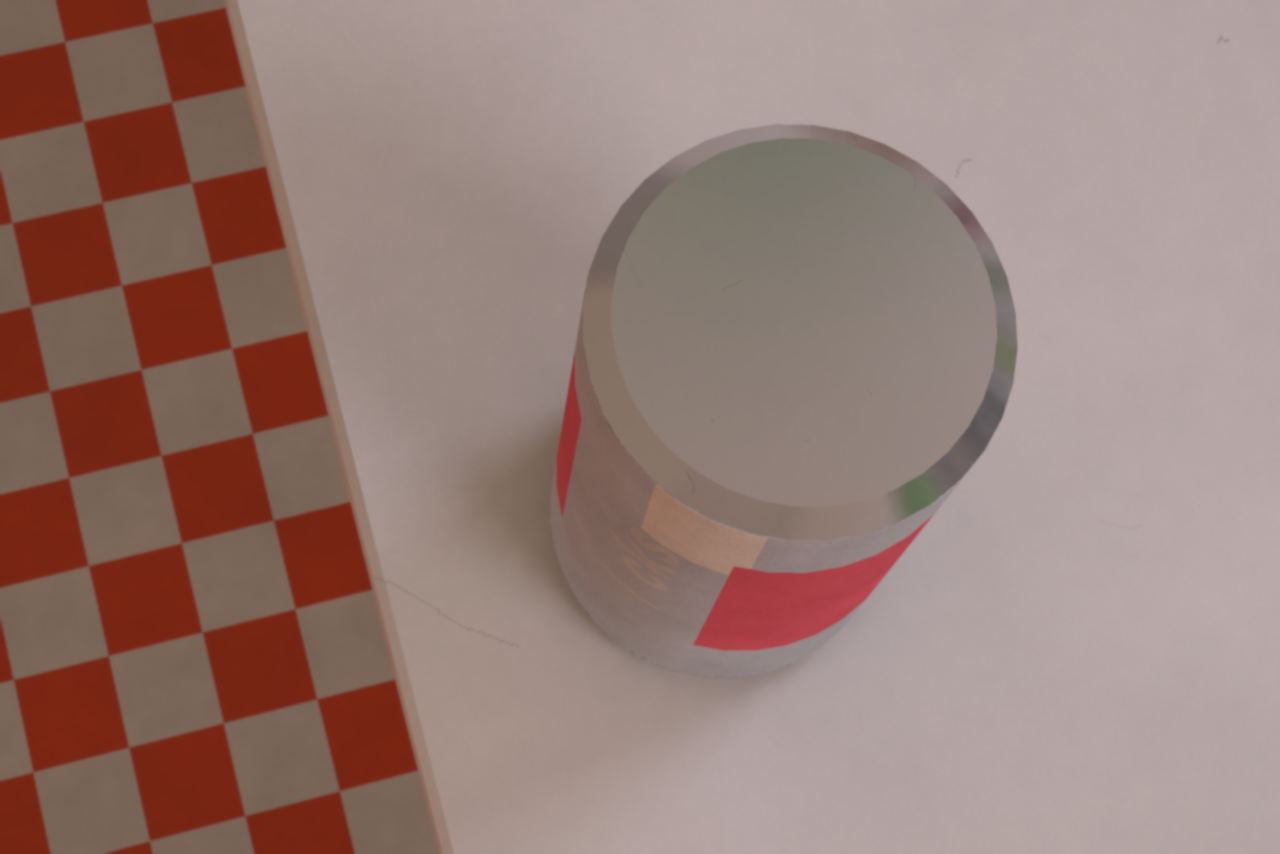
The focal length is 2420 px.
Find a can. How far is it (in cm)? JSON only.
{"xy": [772, 393], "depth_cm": 35.7}
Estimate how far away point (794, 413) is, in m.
0.36
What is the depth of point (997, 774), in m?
0.47
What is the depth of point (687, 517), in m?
0.36
